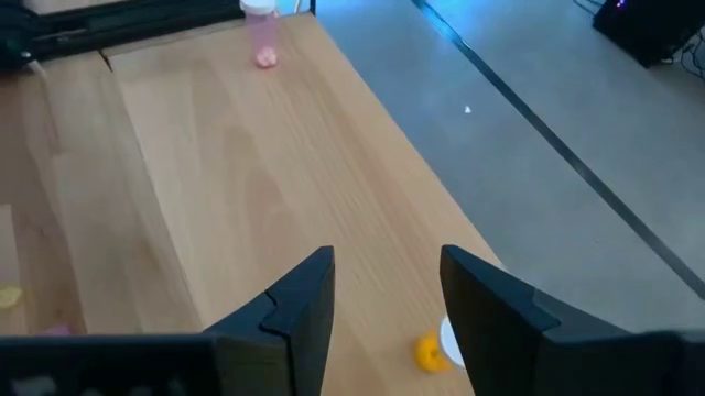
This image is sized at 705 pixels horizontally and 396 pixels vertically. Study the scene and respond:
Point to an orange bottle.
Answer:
(430, 352)

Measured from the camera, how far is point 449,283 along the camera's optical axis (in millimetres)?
97

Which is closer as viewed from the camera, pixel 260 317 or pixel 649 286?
pixel 260 317

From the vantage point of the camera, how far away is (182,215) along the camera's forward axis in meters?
0.243

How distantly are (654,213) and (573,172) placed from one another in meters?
0.376

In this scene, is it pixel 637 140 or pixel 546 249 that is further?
pixel 637 140

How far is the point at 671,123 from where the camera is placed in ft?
6.017

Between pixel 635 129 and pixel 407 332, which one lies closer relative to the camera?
pixel 407 332

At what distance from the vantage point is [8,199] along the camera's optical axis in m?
0.383

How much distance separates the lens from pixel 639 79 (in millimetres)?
1984

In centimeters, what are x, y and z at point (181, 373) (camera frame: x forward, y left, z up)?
(3.6, 1.8, -1.8)

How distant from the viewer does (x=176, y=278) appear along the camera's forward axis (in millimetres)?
363

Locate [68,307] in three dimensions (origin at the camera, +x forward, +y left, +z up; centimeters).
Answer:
(33.8, 27.8, -10.5)

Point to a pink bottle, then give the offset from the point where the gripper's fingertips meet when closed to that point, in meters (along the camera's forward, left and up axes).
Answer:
[260,33], offset (0.186, 0.093, 0.156)

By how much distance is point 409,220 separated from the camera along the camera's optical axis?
0.262 m

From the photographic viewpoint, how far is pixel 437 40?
6.383ft

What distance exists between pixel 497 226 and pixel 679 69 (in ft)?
5.653

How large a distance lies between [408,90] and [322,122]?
4.983 ft

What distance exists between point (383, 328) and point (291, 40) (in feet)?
0.909
